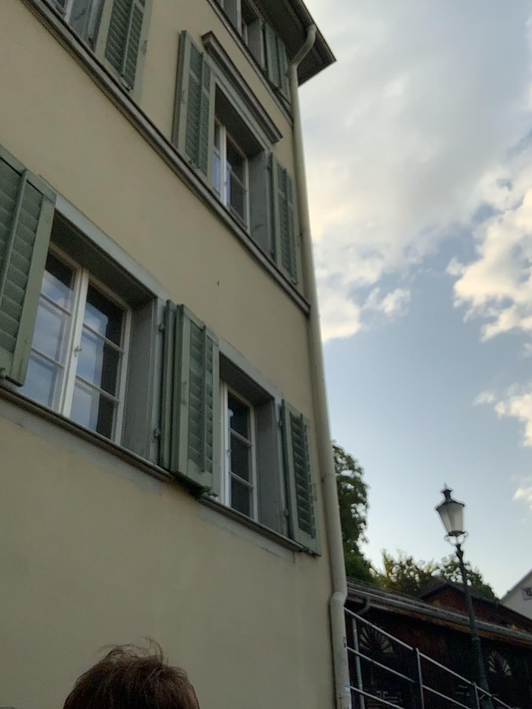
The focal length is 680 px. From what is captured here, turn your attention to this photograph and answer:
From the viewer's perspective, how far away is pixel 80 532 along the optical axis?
10.5 feet

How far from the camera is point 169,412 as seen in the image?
4.11m

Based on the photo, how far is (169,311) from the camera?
14.6ft

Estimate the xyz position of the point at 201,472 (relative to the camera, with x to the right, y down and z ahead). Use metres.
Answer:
(-0.40, 0.73, 4.20)

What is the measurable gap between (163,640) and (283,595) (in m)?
1.47

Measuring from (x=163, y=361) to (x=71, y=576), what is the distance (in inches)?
61.5

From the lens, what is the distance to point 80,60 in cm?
456

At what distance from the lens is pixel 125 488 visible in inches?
141

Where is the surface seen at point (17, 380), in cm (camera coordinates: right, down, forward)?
(-111, 12, 307)

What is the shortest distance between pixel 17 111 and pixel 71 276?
965 mm

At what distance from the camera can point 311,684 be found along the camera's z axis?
4909mm

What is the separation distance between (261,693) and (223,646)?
50cm

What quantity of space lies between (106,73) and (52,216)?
1568 millimetres

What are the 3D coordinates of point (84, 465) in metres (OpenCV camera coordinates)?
(-0.89, 0.55, 3.36)

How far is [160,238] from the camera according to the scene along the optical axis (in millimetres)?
4763

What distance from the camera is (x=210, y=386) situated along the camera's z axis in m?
4.58

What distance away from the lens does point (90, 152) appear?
4.33 m
